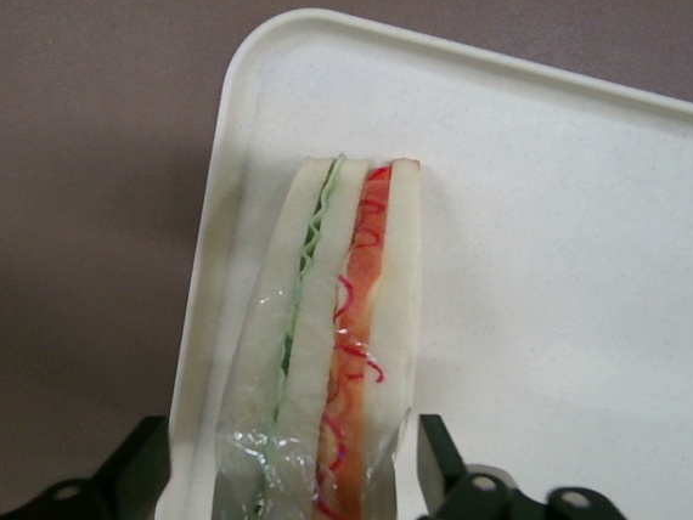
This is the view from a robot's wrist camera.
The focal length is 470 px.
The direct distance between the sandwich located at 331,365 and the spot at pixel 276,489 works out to 3.5 cm.
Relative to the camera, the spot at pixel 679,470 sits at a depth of 20.7 cm.
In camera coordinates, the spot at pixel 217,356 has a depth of 21.5 cm.
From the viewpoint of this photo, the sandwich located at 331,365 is 13.2 cm away.
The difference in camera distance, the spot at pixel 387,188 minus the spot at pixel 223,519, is 5.4 cm.
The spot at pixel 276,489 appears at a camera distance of 11.4 cm.
